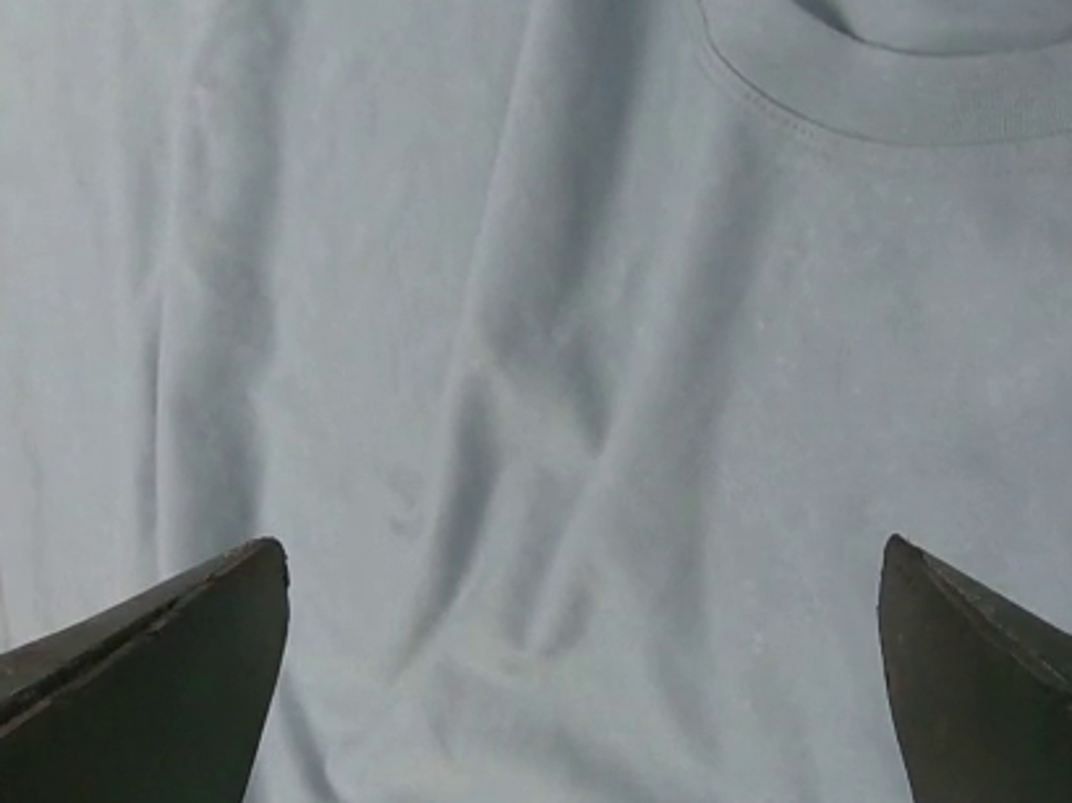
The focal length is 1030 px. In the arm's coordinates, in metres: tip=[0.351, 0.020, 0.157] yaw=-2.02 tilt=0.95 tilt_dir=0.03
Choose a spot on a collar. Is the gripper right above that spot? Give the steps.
Collar: pixel (958, 66)
Going straight down, the gripper lands at: (902, 477)
Offset right in the picture ≈ 0.014 m
Offset up in the picture ≈ 0.103 m
Picture right, in the arm's axes = (cos(yaw), sin(yaw)) = (cos(-2.02), sin(-2.02)) = (-0.434, -0.901)
Picture up, in the arm's axes = (-sin(yaw), cos(yaw)) = (0.901, -0.434)
Move = offset right × picture right + offset up × picture up = 0.014 × (-0.434, -0.901) + 0.103 × (0.901, -0.434) = (0.087, -0.057) m
Goal = tip + move = (0.351, 0.020) + (0.087, -0.057) = (0.438, -0.037) m
Length of the move = √(0.087² + (-0.057)²) = 0.104 m
Lined up (within 0.02 m)? 0.104 ≥ 0.02, so no
